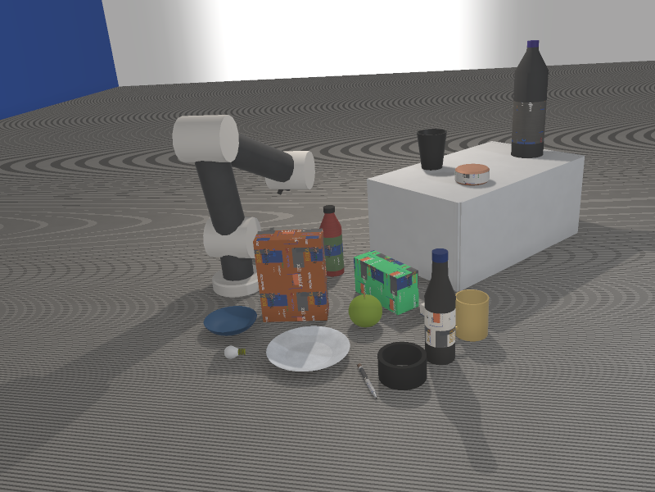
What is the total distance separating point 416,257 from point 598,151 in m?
1.439

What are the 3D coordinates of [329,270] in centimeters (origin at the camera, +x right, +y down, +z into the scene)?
(0.5, 6.4, 159.3)

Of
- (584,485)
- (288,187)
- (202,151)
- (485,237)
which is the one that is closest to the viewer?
(584,485)

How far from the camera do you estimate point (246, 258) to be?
1528 millimetres

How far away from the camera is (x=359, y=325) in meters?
1.328

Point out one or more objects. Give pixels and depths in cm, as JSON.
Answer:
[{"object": "bottle", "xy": [440, 312], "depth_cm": 114.1}, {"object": "pen", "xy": [367, 380], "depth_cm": 114.0}]

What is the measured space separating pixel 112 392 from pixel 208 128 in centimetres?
58.4

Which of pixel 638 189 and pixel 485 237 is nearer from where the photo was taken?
pixel 485 237

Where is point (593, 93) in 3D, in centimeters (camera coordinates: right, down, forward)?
(170.0, -97.2, 384.2)

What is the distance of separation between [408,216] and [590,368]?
0.576 metres

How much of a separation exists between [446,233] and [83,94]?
5.137m

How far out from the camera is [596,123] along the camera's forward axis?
305.5 centimetres

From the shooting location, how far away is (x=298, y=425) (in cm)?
104.6

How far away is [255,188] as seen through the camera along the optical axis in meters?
2.420

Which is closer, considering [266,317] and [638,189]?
[266,317]

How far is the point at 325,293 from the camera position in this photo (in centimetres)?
135.9

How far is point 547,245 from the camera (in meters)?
1.667

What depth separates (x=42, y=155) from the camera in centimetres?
330.9
